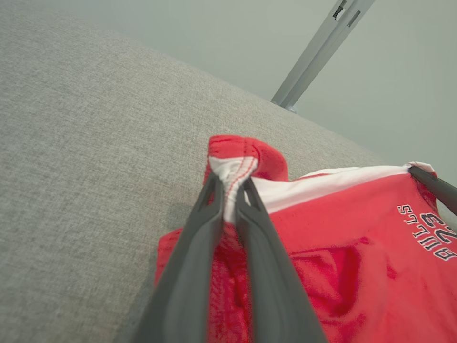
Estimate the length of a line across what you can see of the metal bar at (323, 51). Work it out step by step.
Physical span ~ 6.1 cm
Edge pixels: (310, 41), (331, 57)
Span in pixels = sqrt((331 - 310)**2 + (57 - 41)**2) = 26 px
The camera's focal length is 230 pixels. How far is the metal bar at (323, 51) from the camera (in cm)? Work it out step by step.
Distance from the camera = focal length * physical span / span in pixels = 230 * 6.1 / 26 = 54.0 cm
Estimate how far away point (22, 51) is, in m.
0.16
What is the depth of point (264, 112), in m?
0.26
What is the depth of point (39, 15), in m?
0.20
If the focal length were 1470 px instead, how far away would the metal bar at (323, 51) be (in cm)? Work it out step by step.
Distance from the camera = focal length * physical span / span in pixels = 1470 * 6.1 / 26 = 344.9 cm
